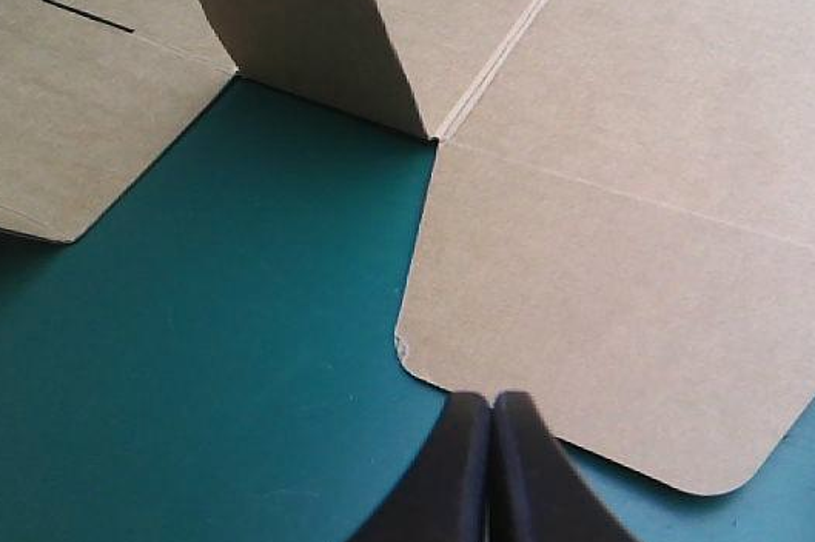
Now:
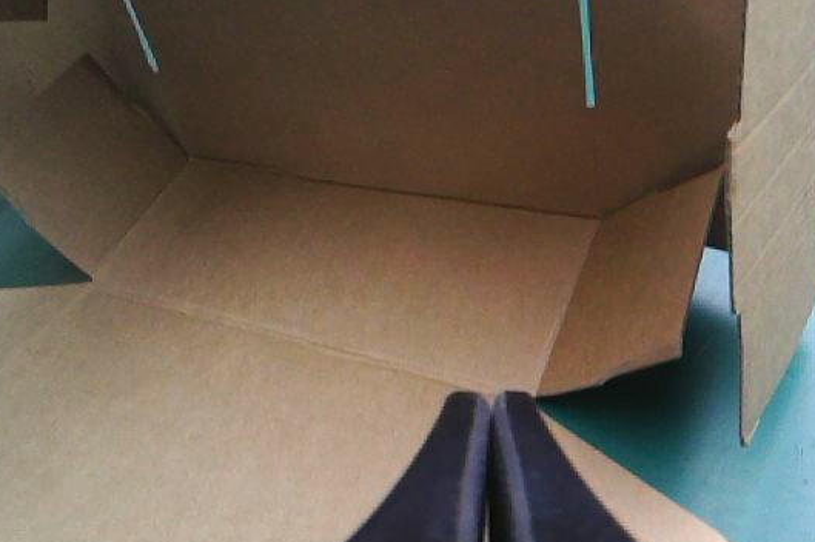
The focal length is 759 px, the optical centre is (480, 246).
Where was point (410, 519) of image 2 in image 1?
on the gripper
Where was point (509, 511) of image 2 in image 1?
on the gripper
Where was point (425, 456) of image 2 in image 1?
on the gripper
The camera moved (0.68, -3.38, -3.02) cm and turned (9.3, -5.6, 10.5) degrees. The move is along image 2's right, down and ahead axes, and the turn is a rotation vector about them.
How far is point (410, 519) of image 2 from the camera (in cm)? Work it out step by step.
In image 1: it moves with the camera, so can't triangulate
Depth by eye ≈ 8.2 cm
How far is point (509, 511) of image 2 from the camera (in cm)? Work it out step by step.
In image 1: it moves with the camera, so can't triangulate
Depth by eye ≈ 8.8 cm
